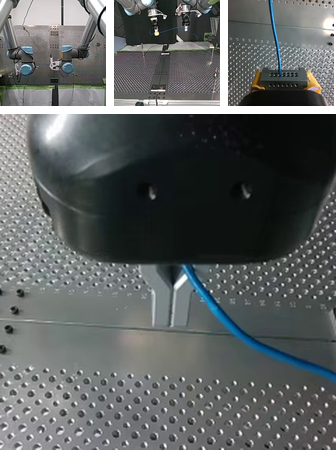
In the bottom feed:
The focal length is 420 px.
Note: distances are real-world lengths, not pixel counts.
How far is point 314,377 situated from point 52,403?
30.3 centimetres

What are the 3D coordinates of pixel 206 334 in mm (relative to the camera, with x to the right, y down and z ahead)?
(49, 66, 540)

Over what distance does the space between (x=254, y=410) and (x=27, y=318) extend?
0.975 feet

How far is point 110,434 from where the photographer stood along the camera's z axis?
0.443 metres

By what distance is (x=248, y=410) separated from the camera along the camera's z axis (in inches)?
18.74

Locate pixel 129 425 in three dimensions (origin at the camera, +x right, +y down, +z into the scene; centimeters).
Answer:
(-4.2, 15.5, 45.4)

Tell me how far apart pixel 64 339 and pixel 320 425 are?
1.006ft

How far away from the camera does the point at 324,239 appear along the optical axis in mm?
677

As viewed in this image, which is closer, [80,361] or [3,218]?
[80,361]

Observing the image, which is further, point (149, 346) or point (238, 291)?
point (238, 291)

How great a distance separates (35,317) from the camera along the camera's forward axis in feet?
1.764

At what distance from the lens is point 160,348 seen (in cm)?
52.0

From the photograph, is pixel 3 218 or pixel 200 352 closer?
pixel 200 352

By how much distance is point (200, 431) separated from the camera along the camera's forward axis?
0.457 meters

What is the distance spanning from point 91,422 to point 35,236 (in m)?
0.314

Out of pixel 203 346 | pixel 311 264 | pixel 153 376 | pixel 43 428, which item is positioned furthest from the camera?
pixel 311 264

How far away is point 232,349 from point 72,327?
20.3 centimetres

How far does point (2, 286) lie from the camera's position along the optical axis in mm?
567

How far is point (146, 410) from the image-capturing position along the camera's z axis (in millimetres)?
469

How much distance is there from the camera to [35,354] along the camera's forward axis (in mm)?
501

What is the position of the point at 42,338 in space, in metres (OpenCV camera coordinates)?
(-0.155, 0.070, 0.516)

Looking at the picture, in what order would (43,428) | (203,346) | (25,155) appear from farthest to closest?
1. (25,155)
2. (203,346)
3. (43,428)

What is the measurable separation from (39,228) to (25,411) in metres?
0.303
